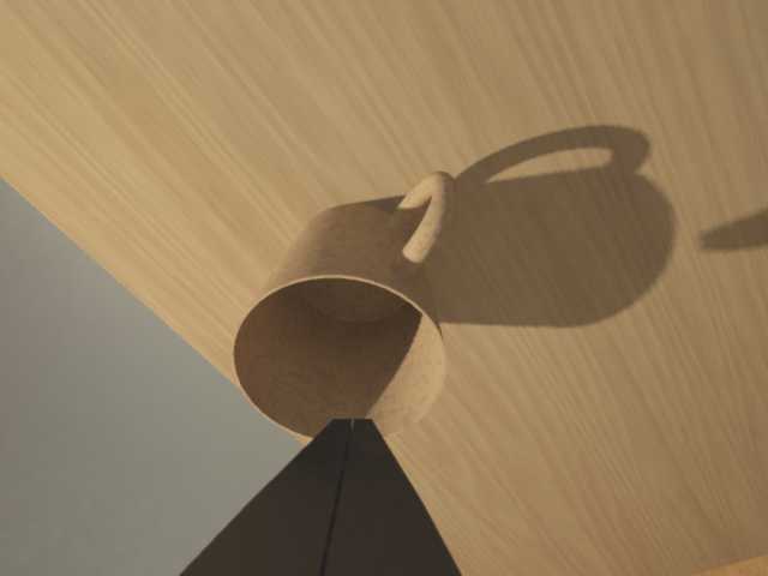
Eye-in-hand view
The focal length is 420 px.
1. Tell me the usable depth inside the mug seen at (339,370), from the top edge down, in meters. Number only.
0.090
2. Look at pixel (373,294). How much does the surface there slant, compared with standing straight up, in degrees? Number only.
90
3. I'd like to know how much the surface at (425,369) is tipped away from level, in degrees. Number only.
87
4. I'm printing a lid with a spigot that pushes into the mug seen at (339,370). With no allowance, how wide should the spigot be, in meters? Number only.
0.086
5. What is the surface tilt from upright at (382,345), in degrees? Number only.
4
